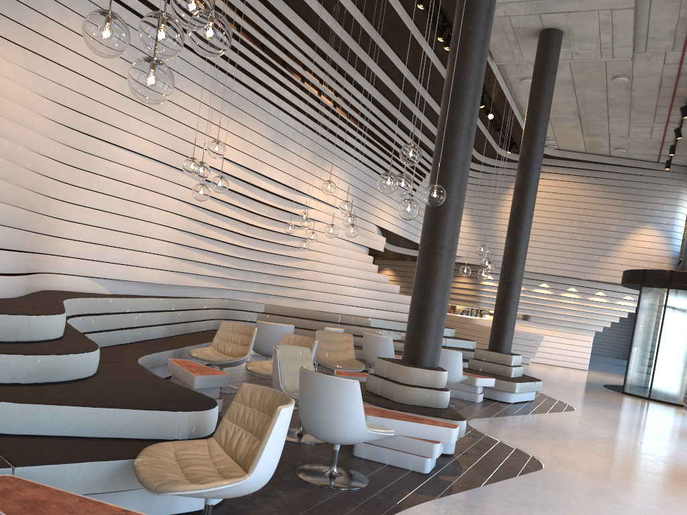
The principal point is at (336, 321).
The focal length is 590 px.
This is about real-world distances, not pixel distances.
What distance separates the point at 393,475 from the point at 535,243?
14203mm

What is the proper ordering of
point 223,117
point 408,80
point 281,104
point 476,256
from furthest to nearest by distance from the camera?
1. point 476,256
2. point 408,80
3. point 281,104
4. point 223,117

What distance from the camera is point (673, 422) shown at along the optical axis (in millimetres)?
9713

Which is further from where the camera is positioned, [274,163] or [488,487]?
[274,163]

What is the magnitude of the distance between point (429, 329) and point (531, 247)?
497 inches

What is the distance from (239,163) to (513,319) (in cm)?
503

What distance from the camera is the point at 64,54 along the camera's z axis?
565 cm

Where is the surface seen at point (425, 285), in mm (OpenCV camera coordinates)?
(864, -353, 5780)

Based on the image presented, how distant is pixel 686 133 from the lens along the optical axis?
13802mm

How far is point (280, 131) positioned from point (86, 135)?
12.1 feet

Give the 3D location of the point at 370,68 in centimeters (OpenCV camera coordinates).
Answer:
(62, -461, 1075)

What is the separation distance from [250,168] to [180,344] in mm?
2850

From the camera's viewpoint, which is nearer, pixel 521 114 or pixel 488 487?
pixel 488 487

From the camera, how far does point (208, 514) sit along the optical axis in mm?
2893

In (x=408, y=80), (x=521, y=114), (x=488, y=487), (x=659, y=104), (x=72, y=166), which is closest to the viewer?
(x=488, y=487)

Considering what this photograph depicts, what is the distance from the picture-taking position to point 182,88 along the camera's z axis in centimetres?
710

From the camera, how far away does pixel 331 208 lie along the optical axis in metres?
11.0

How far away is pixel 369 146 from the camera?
12059 mm

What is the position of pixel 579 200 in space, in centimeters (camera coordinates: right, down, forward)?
(695, -347, 1693)

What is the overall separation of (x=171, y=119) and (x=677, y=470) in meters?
6.82

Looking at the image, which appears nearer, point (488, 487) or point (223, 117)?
point (488, 487)

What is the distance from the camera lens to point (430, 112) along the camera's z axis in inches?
524

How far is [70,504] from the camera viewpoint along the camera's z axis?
226 centimetres
